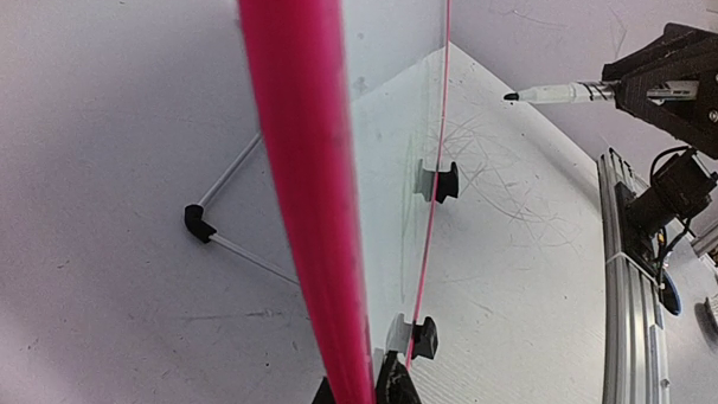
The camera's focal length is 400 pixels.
Q: How far do I need to slide sideways to line up with the marker located at (577, 91)?
A: 0.099 meters right
Q: In the wrist-mounted camera's picture, how far above or below the tool's aim does the marker located at (577, 91) appear?
A: 0.048 meters up
